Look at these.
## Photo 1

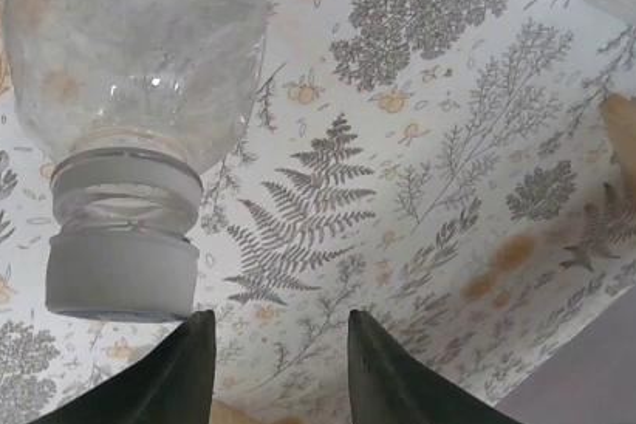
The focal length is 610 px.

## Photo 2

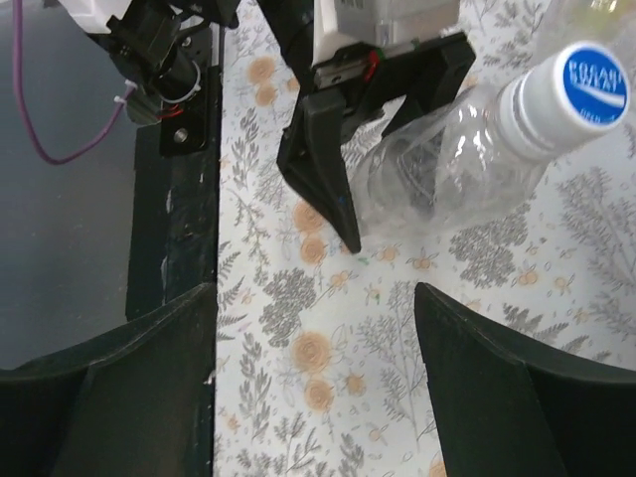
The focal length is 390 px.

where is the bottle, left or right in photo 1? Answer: left
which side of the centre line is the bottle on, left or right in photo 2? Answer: right
